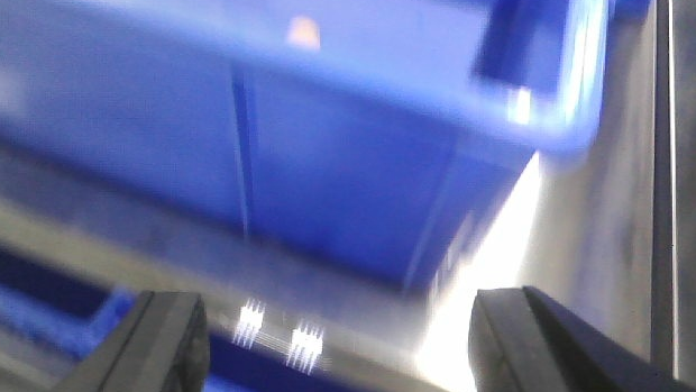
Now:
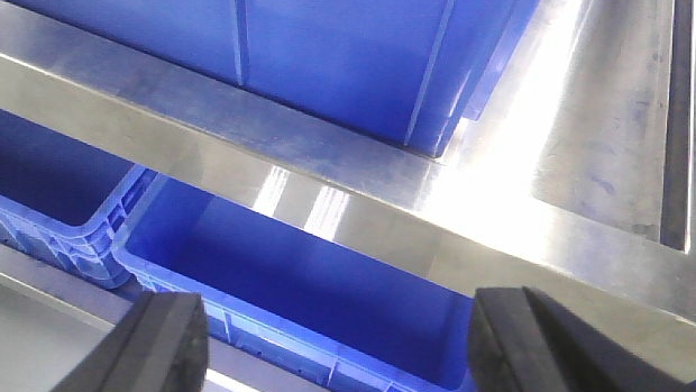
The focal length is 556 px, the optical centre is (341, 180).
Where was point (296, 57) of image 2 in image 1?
[299, 213]
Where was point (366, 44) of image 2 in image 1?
[364, 209]
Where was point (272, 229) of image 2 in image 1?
hidden
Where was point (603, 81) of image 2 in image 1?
[588, 201]
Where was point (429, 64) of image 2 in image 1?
[423, 231]
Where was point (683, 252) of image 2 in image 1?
hidden
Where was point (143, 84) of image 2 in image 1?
[155, 238]
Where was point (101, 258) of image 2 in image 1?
hidden
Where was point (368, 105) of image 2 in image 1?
[367, 254]
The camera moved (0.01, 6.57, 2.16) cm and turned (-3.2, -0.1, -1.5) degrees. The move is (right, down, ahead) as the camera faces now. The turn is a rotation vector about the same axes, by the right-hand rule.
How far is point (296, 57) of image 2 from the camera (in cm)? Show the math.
In image 1: (299, 213)
Lens distortion: small
With the camera's turn undone = (299, 213) rotated by (3.2, 0.1, 1.5) degrees = (300, 181)
Disparity in y = 181 - 57 = 124 px
Pixels from centre = 181 - 180 = 1 px
Depth = (focal length × move down - pixels from centre × move ahead) / disparity = (556 × 6.57 - 1 × 2.16) / 124 = (3652.92 - 2.16) / 124 = 3650.76 / 124 = 29.4 cm
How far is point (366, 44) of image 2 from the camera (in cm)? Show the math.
In image 1: (364, 209)
Lens distortion: small
With the camera's turn undone = (364, 209) rotated by (3.2, 0.1, 1.5) degrees = (365, 179)
Disparity in y = 179 - 44 = 135 px
Pixels from centre = 179 - 180 = -1 px
Depth = (focal length × move down - pixels from centre × move ahead) / disparity = (556 × 6.57 - (-1) × 2.16) / 135 = (3652.92 - (-2.16)) / 135 = 3655.08 / 135 = 27.1 cm
